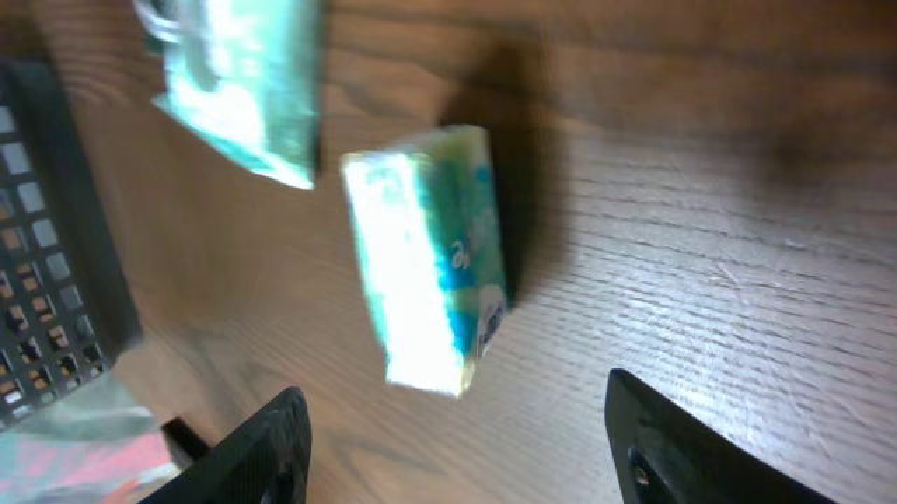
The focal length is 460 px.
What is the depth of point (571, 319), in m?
0.16
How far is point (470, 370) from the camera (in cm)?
13.9
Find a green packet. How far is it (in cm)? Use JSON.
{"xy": [418, 182], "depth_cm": 12.0}
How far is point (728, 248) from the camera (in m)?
0.12
